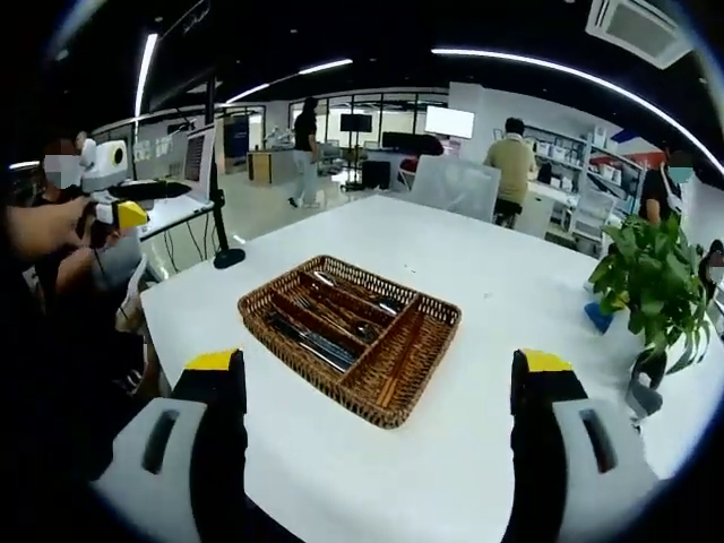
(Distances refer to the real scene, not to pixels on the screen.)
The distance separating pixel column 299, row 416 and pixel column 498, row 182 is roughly 118 cm.
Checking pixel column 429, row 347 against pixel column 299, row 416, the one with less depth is pixel column 299, row 416.
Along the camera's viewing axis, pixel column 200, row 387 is 6 cm out.
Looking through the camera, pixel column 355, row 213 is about 101 cm away.
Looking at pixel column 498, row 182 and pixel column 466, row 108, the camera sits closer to pixel column 498, row 182.
